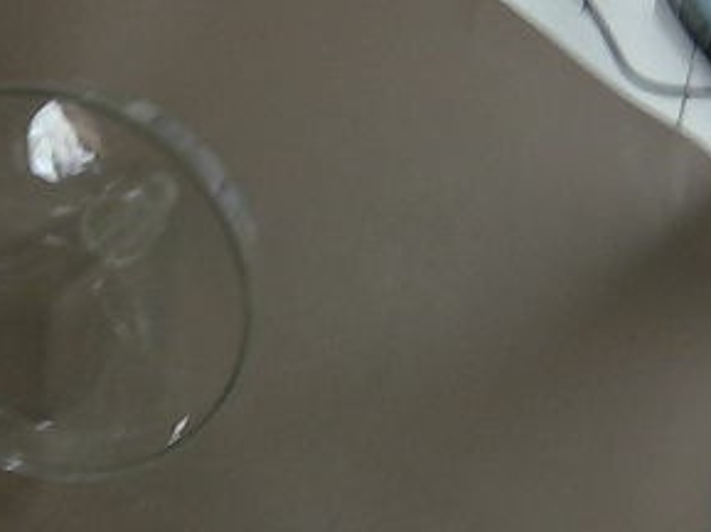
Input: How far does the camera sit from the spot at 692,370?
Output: 51.6 centimetres
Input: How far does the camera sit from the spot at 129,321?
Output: 37.0 centimetres
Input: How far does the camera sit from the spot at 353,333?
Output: 41.9 centimetres
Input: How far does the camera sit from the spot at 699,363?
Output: 52.2 centimetres
